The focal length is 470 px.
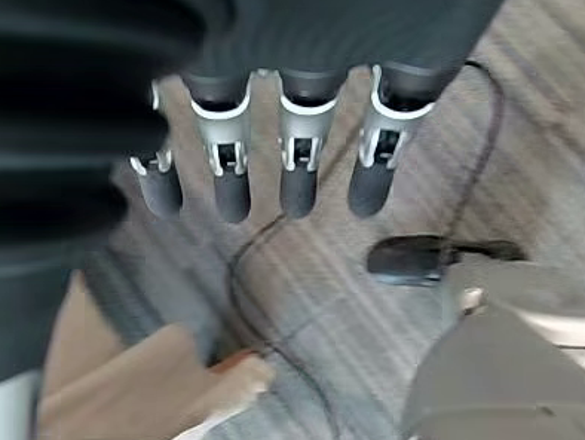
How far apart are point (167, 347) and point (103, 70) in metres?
0.564

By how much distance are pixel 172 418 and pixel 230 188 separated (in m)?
0.456

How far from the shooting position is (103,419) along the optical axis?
0.485m

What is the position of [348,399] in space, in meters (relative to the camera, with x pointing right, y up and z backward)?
(0.089, -0.282, -0.726)

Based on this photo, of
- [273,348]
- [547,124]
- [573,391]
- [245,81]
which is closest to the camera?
[245,81]

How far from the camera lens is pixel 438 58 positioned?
102 millimetres

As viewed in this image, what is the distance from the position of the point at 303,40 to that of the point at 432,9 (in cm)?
2.1

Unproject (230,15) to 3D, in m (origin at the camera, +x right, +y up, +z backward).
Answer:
(-0.009, 0.029, -0.072)

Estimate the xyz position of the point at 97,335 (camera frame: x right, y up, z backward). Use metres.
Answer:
(-0.250, -0.145, -0.561)

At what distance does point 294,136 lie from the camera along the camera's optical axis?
0.153 m

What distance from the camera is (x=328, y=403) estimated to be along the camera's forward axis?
2.409ft

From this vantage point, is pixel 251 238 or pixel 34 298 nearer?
pixel 34 298

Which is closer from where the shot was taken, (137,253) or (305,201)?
(305,201)

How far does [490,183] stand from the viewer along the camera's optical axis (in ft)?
2.243

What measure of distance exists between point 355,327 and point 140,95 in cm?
68.9

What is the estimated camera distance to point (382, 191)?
162 mm

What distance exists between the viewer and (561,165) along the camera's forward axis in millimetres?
664

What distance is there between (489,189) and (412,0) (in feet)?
2.125

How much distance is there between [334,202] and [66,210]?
0.671m

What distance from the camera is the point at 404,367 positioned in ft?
2.295

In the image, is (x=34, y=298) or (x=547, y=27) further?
(x=547, y=27)

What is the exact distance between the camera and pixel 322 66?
0.094 m

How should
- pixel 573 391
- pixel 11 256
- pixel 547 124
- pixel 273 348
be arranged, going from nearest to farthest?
1. pixel 11 256
2. pixel 573 391
3. pixel 547 124
4. pixel 273 348
